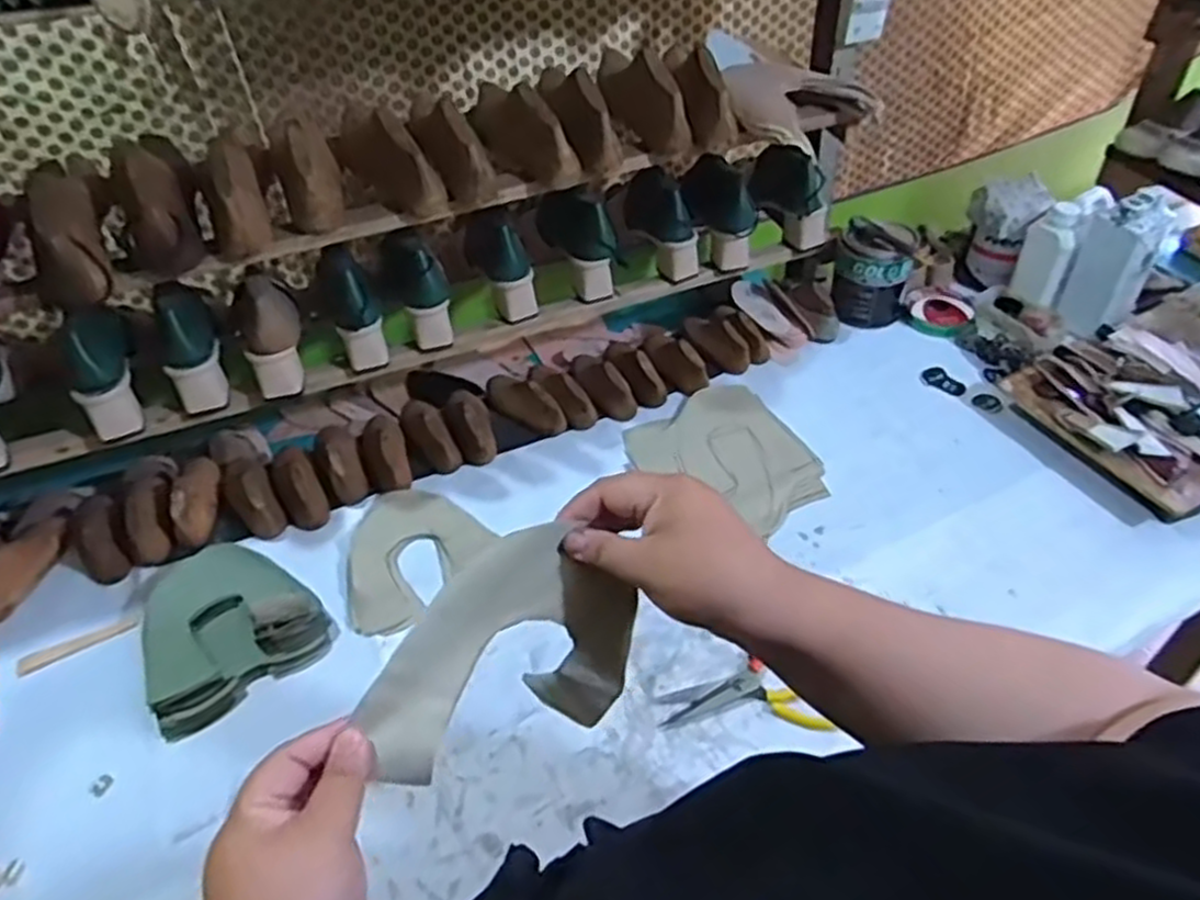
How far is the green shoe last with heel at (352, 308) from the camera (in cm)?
98.8
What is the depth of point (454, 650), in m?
0.435
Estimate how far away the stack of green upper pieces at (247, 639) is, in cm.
84.0
